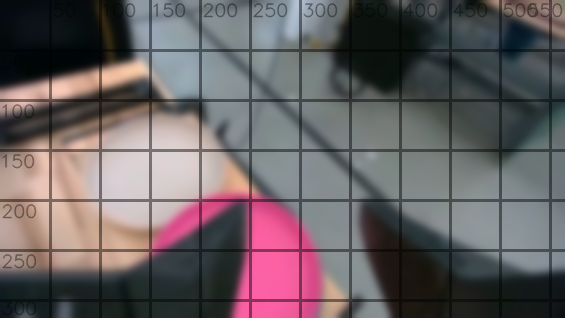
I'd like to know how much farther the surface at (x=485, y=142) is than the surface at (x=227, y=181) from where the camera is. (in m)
It's 1.91 m farther away.
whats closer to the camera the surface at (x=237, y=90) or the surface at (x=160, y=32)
The surface at (x=237, y=90) is nearer the lens.
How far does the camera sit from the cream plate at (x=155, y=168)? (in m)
Roughly 0.44 m.
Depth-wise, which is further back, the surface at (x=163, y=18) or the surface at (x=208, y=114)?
Looks like the surface at (x=163, y=18).
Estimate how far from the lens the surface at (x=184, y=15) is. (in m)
2.87 m or so.
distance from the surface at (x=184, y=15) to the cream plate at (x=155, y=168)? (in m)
Estimated: 2.95 m.
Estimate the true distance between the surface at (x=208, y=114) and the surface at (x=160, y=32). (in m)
Estimated: 1.21 m.
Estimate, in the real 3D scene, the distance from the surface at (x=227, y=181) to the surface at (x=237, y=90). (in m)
I'd say 1.90 m.
